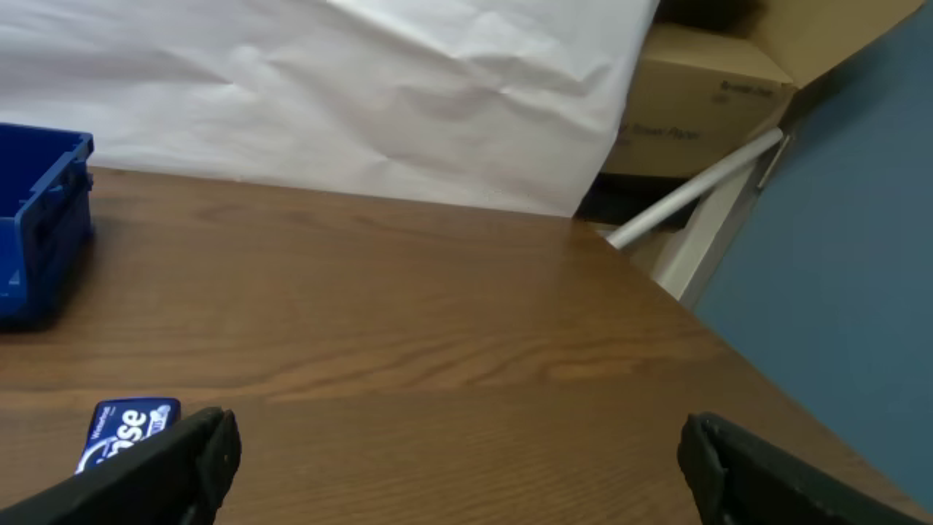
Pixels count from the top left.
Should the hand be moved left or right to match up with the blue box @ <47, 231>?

Left

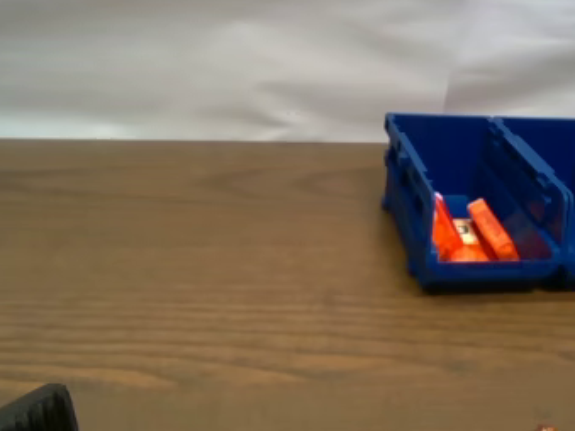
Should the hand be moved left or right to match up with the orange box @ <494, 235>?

Right

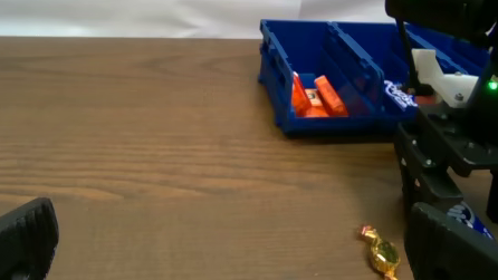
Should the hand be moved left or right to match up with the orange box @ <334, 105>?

Right

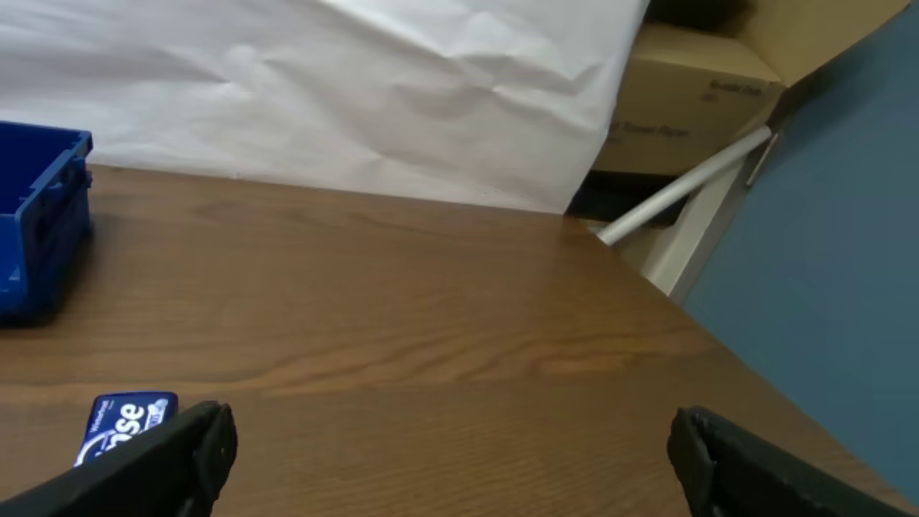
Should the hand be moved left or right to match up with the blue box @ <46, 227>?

Left

